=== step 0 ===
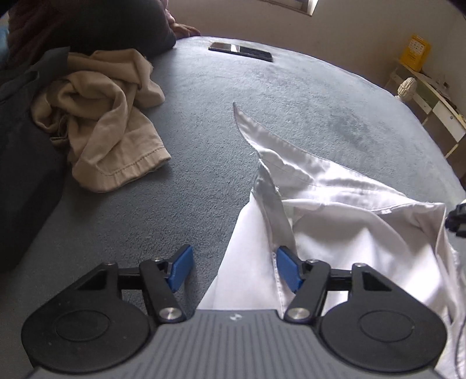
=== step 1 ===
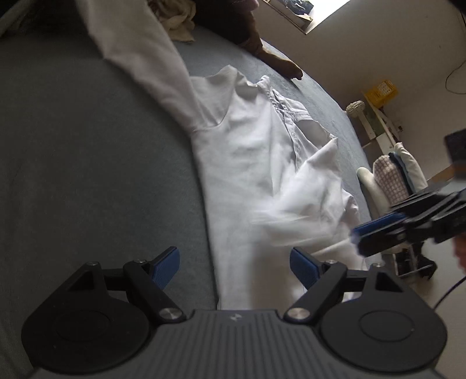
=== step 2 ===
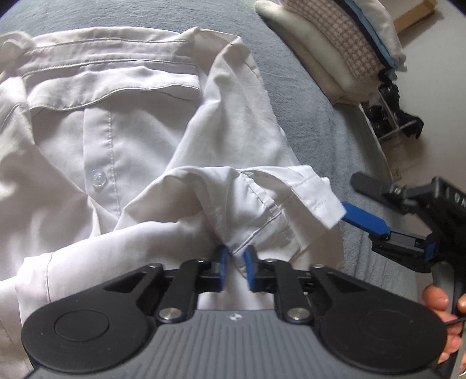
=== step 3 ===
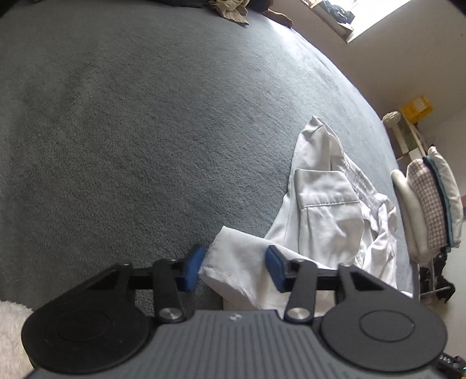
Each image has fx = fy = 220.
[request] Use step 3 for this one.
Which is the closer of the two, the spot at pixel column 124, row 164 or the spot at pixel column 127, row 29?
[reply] spot at pixel column 124, row 164
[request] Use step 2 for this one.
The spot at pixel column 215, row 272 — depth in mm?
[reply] 98
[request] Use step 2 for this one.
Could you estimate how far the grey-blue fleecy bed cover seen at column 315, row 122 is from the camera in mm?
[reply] 308
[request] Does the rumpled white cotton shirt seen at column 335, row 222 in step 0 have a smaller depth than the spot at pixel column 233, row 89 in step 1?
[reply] Yes.
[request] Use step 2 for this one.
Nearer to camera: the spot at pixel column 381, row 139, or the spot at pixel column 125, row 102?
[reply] spot at pixel column 125, row 102
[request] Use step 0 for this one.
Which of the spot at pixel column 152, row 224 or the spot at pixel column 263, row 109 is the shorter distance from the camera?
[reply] spot at pixel column 152, row 224
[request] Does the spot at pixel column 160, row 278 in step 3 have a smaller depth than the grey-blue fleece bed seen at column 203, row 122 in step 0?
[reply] Yes.
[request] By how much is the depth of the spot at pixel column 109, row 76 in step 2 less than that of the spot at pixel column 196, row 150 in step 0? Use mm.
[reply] 69
